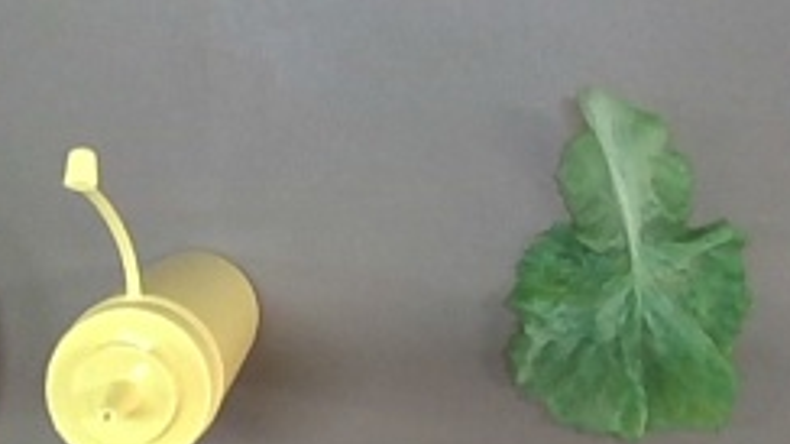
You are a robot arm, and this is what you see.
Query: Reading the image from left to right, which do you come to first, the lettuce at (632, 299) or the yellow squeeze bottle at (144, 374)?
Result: the yellow squeeze bottle
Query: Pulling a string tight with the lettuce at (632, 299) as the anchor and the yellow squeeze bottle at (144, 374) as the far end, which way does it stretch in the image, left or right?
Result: left
